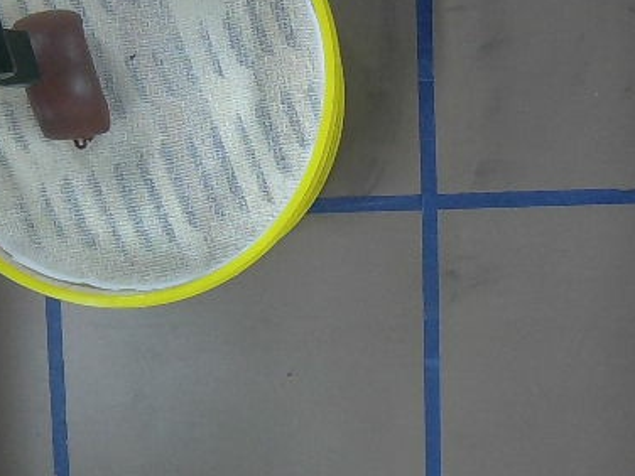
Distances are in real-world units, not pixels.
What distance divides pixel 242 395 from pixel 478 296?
166 mm

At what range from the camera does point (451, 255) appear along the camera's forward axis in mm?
495

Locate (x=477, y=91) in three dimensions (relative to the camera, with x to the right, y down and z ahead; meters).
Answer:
(0.100, -0.091, 0.484)

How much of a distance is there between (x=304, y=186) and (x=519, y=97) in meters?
0.183

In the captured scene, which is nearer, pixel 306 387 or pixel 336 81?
pixel 336 81

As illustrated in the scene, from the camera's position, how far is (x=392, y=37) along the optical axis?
19.01 inches

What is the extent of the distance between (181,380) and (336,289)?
11.8cm

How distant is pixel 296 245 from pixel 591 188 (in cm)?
19.0

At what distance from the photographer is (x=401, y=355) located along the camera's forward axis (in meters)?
0.504

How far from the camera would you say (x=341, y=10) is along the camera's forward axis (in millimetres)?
483

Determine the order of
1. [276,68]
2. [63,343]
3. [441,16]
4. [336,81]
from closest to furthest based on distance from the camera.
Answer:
[336,81] → [276,68] → [441,16] → [63,343]

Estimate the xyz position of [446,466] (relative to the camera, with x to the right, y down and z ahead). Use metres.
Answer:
(0.084, 0.149, 0.510)

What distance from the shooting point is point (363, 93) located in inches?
19.17

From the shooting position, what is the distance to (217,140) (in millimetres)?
409

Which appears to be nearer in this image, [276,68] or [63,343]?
[276,68]

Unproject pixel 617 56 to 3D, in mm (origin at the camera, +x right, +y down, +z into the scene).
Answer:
(186, -113, 477)

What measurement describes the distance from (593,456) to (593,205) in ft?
0.535

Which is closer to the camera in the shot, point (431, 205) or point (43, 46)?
point (43, 46)

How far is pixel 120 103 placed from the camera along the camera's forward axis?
41.0 centimetres

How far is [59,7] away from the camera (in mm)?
406

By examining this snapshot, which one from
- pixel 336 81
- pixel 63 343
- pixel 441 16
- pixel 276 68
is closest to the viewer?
pixel 336 81

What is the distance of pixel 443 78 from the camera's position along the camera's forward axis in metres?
0.484

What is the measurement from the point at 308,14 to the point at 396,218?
15.4 cm
